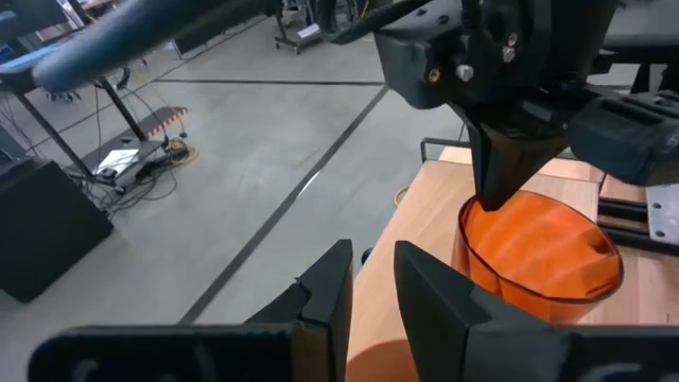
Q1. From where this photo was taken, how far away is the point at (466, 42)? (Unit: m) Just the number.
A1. 0.14

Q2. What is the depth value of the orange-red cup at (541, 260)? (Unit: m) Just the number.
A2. 0.23

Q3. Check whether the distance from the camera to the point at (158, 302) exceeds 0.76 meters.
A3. Yes.

